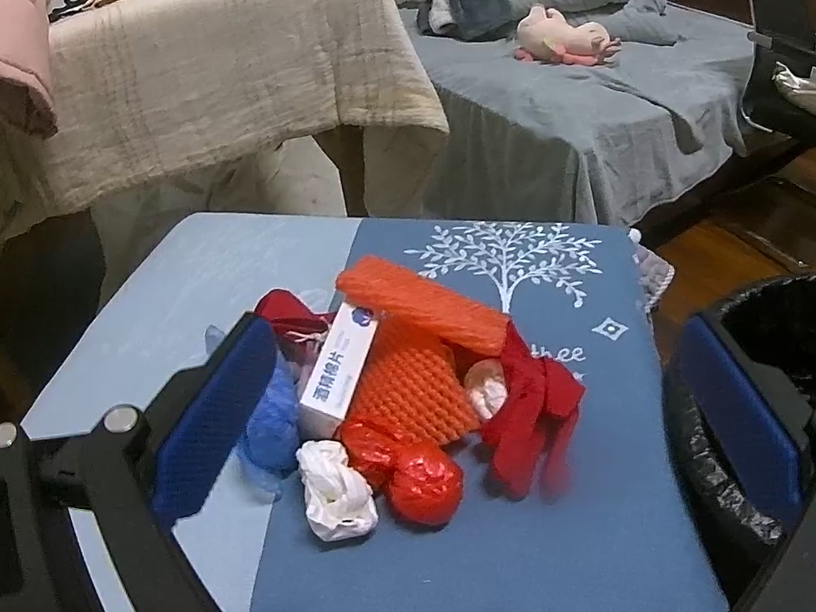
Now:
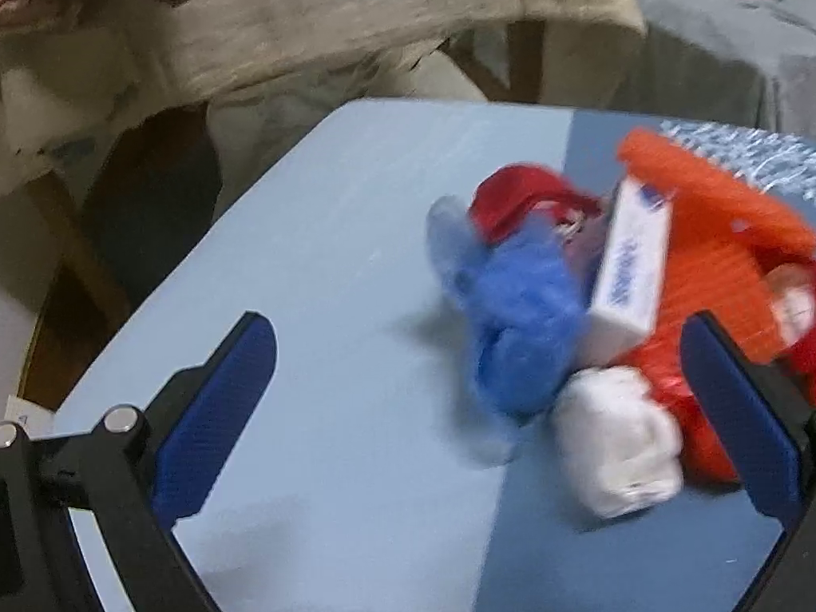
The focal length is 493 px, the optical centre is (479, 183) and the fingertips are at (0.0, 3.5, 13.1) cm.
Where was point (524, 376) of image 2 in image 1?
[265, 446]
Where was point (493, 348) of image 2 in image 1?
[245, 426]
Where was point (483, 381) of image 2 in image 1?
[243, 447]
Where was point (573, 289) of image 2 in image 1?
[288, 388]
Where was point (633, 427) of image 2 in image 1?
[330, 481]
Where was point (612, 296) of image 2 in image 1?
[315, 393]
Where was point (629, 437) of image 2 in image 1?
[328, 488]
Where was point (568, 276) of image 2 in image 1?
[288, 379]
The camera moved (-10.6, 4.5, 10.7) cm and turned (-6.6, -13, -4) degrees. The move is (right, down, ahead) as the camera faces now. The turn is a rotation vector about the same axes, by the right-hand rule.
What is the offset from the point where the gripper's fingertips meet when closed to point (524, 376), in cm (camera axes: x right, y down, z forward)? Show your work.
Match in image 1: (265, 446)
Lens distortion: too large to triangulate
Depth by eye ≈ 20.8 cm
Right of the camera ≈ 2.0 cm
Down from the camera ≈ 8.6 cm
From the fingertips = (right, down, depth) − fingertips = (2.0, 8.6, 20.8) − (0.0, 3.5, 13.1) = (2.0, 5.1, 7.7) cm
Between the fingers? no
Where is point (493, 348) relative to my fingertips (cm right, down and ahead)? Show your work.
Match in image 1: (245, 426)
Lens distortion: too large to triangulate
Depth by eye ≈ 21.4 cm
Right of the camera ≈ 0.7 cm
Down from the camera ≈ 7.5 cm
From the fingertips = (right, down, depth) − fingertips = (0.7, 7.5, 21.4) − (0.0, 3.5, 13.1) = (0.7, 4.0, 8.3) cm
Between the fingers? no
